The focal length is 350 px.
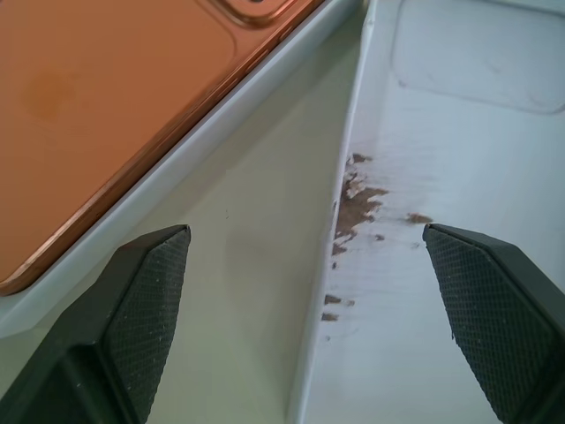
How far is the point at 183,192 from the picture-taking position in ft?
0.427

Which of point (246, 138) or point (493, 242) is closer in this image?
point (493, 242)

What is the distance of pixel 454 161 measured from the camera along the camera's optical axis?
0.137 m

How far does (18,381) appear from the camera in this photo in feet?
0.171

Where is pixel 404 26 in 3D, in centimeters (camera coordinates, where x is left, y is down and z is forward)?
(-5.2, -7.6, 14.2)

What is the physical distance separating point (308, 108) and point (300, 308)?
0.255ft

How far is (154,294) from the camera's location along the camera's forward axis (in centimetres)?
7.5

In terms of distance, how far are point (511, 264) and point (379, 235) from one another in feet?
0.198

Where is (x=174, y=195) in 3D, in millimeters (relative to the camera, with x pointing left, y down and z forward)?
(38, -6, 129)

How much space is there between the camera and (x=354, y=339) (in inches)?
4.86

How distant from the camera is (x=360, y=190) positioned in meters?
0.132

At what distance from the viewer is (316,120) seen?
0.453 feet

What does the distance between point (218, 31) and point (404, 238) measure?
0.323 ft

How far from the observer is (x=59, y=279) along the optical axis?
107 millimetres

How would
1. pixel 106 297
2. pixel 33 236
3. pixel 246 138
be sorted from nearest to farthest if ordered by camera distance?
1. pixel 106 297
2. pixel 33 236
3. pixel 246 138

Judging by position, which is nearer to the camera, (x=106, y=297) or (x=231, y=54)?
(x=106, y=297)

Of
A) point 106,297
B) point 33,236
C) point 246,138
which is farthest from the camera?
point 246,138

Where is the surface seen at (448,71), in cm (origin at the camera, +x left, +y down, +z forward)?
(-7.0, -5.8, 14.2)

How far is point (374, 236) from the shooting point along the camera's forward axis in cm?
13.0

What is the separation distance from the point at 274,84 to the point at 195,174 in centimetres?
4.7

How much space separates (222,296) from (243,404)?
0.038m

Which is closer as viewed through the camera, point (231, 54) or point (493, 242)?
point (493, 242)

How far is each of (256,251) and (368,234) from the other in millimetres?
42
